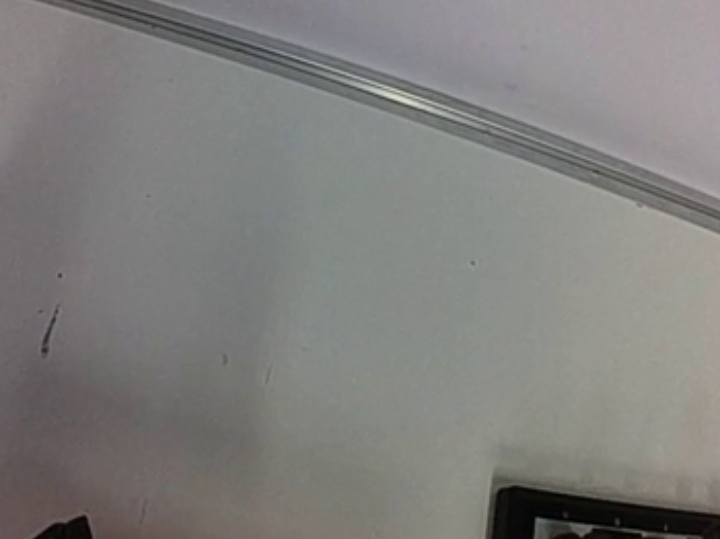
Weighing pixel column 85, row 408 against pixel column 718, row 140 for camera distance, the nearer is pixel column 85, row 408.
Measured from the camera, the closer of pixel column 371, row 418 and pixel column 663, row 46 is pixel column 371, row 418.
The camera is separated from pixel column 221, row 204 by 13.9 in.
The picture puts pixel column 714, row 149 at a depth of 17.8 in.
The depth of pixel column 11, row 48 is 13.8 in.
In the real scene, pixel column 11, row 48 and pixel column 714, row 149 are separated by 18.4 in, point to point.
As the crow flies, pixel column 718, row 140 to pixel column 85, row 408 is 17.0 in.
